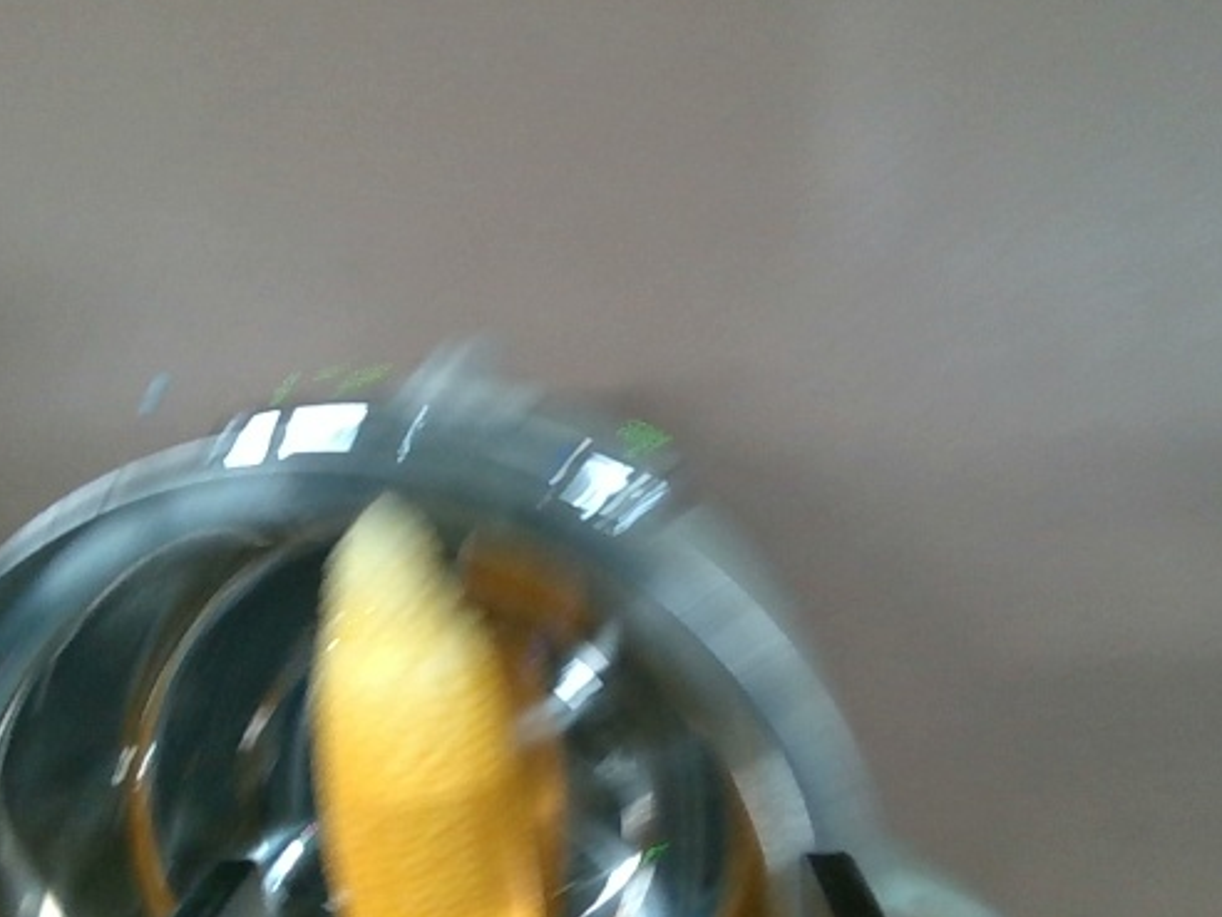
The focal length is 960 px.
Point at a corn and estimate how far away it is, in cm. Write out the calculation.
Position in the image: (428, 826)
Edge pixels: (322, 827), (522, 789)
Span in pixels = sqrt((522 - 322)^2 + (827 - 789)^2) = 204 px
True span ≈ 4.1 cm
Depth = focal length * true span / span in pixels = 960 * 4.1 / 204 = 19.3 cm
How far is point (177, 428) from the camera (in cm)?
34.0
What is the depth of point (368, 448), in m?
0.219
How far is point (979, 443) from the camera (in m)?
0.317
